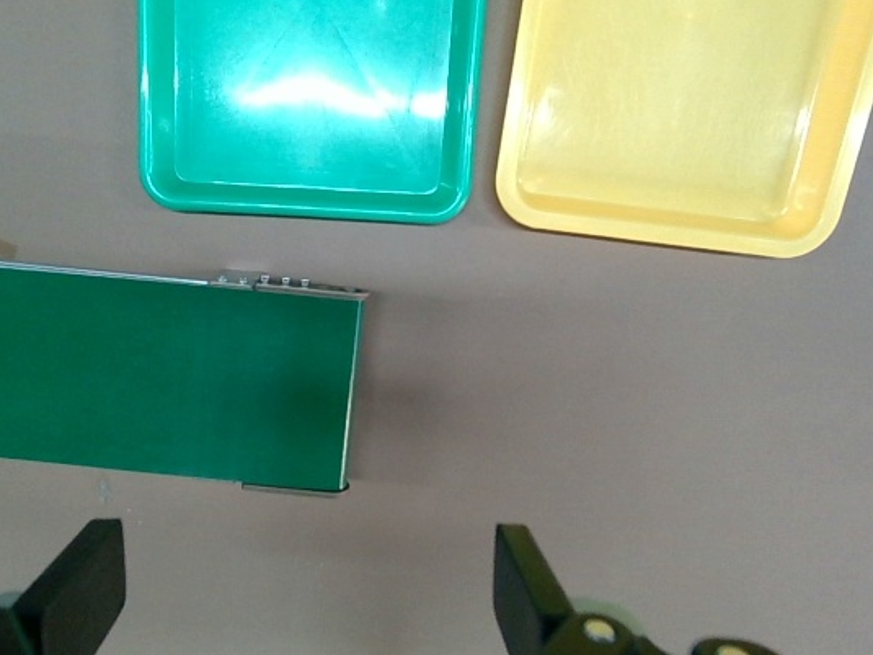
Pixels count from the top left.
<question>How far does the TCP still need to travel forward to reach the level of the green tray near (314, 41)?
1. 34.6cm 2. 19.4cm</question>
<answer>1</answer>
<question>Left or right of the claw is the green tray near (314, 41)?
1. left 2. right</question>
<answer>1</answer>
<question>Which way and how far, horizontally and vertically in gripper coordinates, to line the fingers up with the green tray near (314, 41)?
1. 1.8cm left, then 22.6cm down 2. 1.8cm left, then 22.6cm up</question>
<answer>2</answer>
